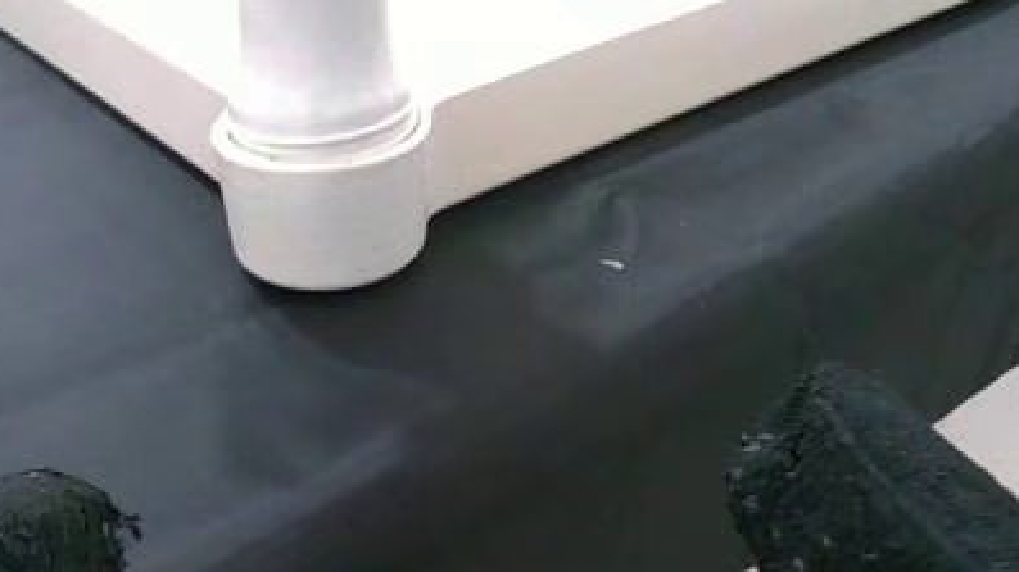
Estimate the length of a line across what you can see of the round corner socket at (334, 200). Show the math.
Actual span ≈ 5.1 cm
Endpoints: (223, 204), (426, 198)
Apparent span = √((426 - 223)² + (204 - 198)²) = 203 px
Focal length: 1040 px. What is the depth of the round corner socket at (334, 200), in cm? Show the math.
Distance = focal length × actual span / apparent span = 1040 × 5.1 / 203 = 26.1 cm
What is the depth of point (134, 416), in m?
0.229
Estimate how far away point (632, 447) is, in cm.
24.2
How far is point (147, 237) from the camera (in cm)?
29.2
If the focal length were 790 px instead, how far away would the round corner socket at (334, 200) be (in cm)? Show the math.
Distance = focal length × actual span / apparent span = 790 × 5.1 / 203 = 19.8 cm
